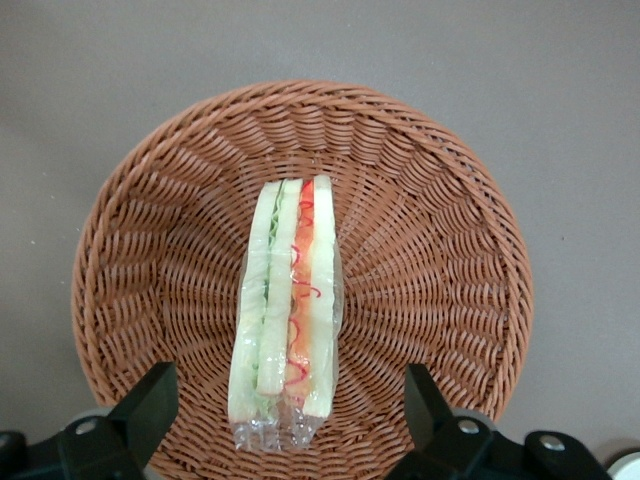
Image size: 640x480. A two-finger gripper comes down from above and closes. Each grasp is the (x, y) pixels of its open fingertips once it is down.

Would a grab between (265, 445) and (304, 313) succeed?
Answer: No

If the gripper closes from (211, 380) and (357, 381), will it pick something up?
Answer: Yes

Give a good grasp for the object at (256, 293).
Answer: [[200, 355], [372, 353]]

